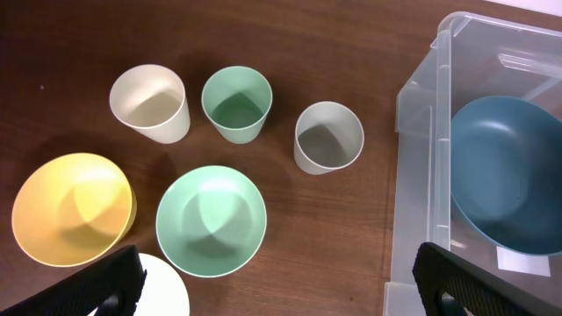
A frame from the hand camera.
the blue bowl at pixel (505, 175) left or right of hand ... right
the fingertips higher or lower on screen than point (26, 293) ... higher
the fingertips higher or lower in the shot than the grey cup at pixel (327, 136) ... lower
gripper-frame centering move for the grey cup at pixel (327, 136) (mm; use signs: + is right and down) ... [62, 70]
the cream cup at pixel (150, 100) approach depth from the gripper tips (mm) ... 283
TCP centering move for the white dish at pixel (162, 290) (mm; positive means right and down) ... [-134, 202]
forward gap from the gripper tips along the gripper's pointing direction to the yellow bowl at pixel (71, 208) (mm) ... 210
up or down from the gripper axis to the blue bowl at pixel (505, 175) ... down
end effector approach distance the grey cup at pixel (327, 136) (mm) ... 288
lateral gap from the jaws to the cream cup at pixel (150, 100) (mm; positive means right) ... -166
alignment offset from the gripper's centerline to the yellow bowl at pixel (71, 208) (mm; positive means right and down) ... [-256, 133]
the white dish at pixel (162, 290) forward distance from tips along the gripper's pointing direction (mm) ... 151
